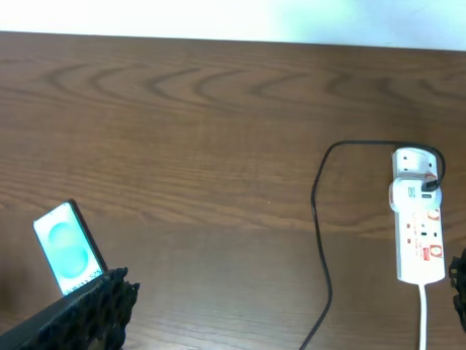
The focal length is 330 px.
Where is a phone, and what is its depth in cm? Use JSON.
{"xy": [65, 238], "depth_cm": 52.3}
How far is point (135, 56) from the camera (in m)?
0.63
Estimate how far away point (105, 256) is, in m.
0.52
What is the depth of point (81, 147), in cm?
57.7
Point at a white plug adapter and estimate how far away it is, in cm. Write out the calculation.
Location: (415, 203)
Edge pixels: (412, 148), (420, 283)
Size in the image = √((420 - 412)² + (283 - 148)²) = 135 px
True size ≈ 20.4 cm
Depth = focal length · true size / size in the image = 330 · 20.4 / 135 = 49.9 cm
